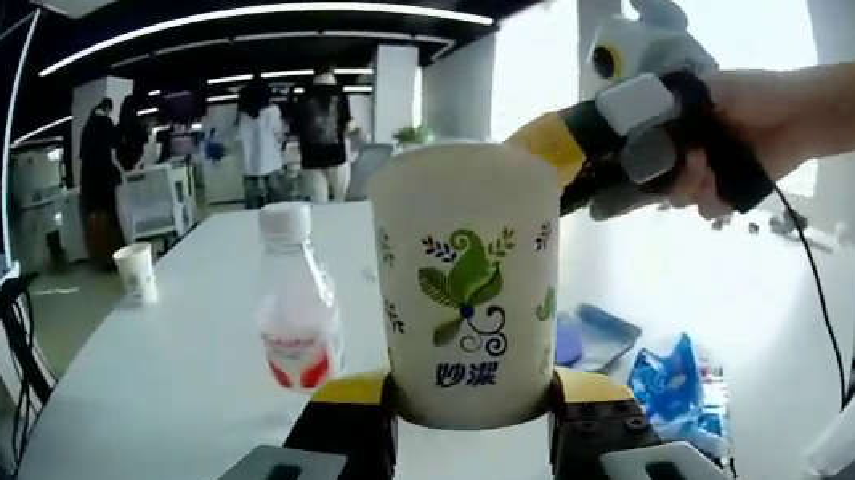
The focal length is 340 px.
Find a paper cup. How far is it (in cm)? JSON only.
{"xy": [465, 211], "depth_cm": 8.1}
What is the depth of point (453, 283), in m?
0.081
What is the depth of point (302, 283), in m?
0.180
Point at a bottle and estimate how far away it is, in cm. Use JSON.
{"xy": [297, 310], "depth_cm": 17.6}
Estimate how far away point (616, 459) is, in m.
0.054
